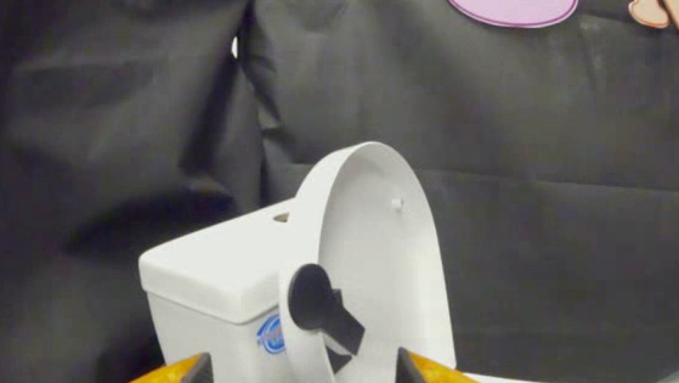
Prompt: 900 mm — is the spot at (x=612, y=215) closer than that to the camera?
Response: Yes

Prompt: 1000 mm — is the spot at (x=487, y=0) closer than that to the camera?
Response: Yes

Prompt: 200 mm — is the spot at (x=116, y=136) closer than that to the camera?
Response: No

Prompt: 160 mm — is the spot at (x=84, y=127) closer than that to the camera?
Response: No

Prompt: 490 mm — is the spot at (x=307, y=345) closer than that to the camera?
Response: Yes

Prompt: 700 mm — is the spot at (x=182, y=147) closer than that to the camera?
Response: Yes

